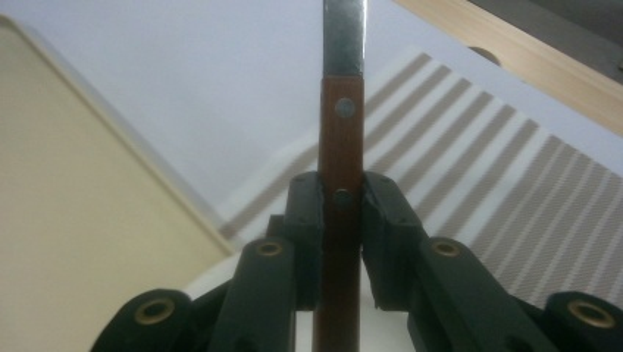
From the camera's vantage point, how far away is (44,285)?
20.6cm

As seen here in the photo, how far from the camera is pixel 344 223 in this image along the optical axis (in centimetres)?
8.7

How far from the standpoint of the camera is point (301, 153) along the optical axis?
0.855 ft

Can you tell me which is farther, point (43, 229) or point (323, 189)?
point (43, 229)

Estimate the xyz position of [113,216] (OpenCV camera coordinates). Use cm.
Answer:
(-14.1, 2.9, 22.8)

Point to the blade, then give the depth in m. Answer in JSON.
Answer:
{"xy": [344, 37], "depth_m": 0.085}

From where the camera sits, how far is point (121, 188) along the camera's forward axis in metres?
0.237

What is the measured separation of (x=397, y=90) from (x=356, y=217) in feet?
0.775

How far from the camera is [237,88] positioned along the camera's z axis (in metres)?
0.289

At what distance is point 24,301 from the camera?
0.201 m

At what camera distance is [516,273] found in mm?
223

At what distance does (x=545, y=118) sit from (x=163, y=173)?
0.330 m

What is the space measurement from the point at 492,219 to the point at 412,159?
7.5cm

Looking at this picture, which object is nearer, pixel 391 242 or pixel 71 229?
pixel 391 242

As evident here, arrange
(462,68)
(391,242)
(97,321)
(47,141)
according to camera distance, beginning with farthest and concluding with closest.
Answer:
(462,68) → (47,141) → (97,321) → (391,242)

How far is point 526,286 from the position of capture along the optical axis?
21.9 cm

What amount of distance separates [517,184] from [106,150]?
0.329m

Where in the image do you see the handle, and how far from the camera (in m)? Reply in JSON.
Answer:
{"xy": [340, 220], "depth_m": 0.087}

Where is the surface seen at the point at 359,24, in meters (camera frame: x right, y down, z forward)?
(0.013, -0.041, 0.086)
